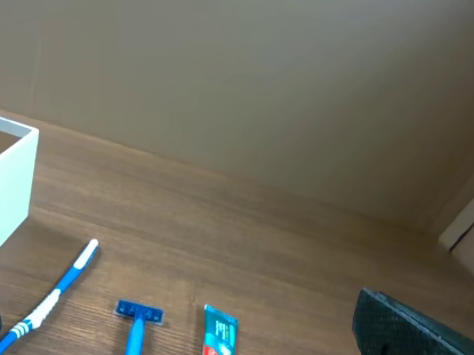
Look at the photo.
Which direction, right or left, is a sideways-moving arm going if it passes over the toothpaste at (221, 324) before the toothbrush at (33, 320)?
left
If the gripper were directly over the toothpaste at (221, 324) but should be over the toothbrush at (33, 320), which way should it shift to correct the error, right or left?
left
